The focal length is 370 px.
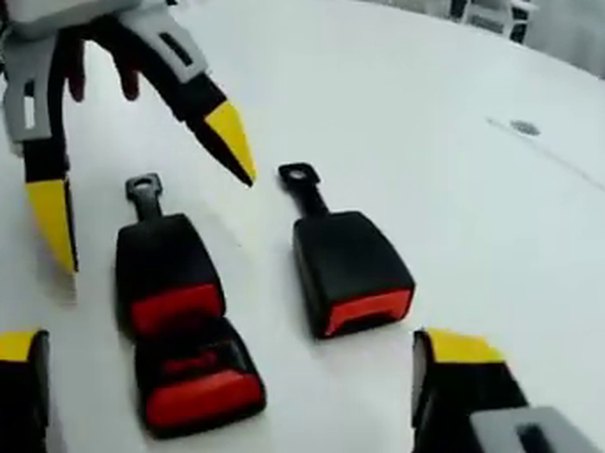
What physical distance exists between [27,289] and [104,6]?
174 mm

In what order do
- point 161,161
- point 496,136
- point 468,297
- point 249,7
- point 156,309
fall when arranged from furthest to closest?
point 249,7 > point 496,136 > point 161,161 > point 468,297 > point 156,309

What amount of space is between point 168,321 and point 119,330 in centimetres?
3.8

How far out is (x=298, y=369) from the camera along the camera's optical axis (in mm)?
167

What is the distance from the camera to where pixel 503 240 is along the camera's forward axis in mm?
239

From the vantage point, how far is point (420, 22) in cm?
88.0

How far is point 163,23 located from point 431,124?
29.2 centimetres

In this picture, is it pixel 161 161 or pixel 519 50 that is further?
pixel 519 50

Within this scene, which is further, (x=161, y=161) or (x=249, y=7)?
(x=249, y=7)

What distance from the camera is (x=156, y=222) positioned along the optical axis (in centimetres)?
20.0

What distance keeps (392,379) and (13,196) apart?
0.312m

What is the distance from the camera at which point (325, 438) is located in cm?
14.2

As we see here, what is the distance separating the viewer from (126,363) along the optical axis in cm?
15.8

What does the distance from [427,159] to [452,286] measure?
14.5cm

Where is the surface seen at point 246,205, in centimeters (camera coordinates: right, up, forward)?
(-3.9, 1.5, 25.9)

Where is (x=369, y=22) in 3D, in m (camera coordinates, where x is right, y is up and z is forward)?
(0.192, 0.497, 0.828)

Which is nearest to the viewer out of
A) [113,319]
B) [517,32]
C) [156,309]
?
[156,309]

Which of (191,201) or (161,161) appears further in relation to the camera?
(161,161)

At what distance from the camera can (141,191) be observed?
0.832ft

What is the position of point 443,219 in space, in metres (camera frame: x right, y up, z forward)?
(0.102, 0.002, 0.255)

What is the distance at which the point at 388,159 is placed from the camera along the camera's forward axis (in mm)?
313

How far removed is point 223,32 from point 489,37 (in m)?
0.696

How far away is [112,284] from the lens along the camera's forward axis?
195 millimetres
